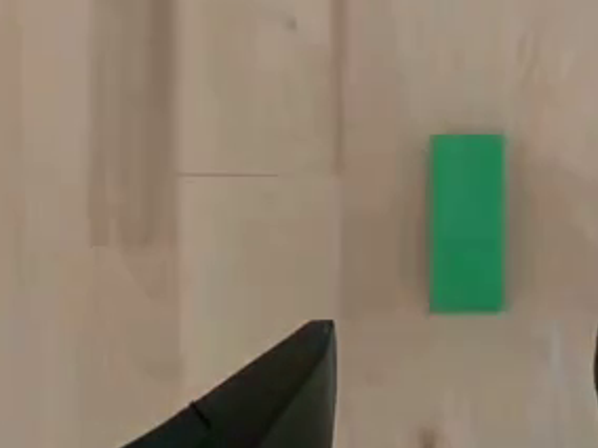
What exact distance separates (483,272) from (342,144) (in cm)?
5.3

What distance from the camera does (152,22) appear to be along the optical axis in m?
0.20

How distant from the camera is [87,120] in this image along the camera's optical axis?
206mm

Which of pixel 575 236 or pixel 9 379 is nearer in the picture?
pixel 575 236

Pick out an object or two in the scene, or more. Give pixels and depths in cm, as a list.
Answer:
- table (38,123): 21.0 cm

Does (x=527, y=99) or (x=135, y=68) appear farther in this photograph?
(x=135, y=68)

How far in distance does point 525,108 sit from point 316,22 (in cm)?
6.2

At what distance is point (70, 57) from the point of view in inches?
8.10

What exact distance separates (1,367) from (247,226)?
0.09 m

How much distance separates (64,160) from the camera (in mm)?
209

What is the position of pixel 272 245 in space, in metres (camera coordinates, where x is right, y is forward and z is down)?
(-0.007, 0.197, 0.006)

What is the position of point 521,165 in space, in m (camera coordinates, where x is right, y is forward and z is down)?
(0.061, 0.180, -0.016)

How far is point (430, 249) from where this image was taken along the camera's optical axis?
18.3 centimetres

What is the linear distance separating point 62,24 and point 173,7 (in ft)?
0.11

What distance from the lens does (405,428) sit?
19.3 centimetres

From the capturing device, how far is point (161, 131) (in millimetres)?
202

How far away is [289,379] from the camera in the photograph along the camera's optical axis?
8.2 centimetres

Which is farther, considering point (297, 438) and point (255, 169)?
point (255, 169)
